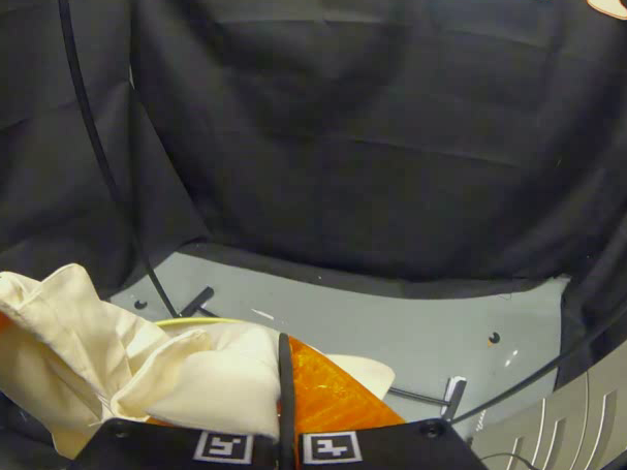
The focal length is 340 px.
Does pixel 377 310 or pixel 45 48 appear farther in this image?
pixel 377 310

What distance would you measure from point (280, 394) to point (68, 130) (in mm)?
930

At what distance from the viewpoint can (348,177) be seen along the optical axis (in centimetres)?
88.6

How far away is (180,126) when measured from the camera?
2.827 feet

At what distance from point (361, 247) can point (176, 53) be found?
0.865 m

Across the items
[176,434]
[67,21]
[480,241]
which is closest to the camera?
[176,434]

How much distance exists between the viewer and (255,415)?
0.279ft

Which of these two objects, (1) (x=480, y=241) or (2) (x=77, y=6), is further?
(1) (x=480, y=241)

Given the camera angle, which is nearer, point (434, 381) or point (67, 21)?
point (67, 21)

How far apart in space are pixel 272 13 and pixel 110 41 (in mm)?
488

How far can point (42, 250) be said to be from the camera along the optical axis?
2.437ft

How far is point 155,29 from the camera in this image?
2.246 feet

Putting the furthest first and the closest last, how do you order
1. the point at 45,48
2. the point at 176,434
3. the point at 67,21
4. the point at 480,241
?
the point at 480,241 → the point at 45,48 → the point at 67,21 → the point at 176,434

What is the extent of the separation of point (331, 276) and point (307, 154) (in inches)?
18.07

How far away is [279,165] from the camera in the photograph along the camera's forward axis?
2.938 ft

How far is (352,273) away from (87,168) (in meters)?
0.914

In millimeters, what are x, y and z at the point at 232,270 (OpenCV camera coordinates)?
(-268, 138, 1084)

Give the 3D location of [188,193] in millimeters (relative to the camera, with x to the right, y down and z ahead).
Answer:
(-410, -150, 1020)

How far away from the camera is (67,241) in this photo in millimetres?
797

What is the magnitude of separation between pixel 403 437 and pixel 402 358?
0.864 m

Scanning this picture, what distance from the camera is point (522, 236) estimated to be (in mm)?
908

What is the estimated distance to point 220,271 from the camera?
1078mm

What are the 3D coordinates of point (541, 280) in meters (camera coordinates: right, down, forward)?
(0.856, 0.216, 1.013)
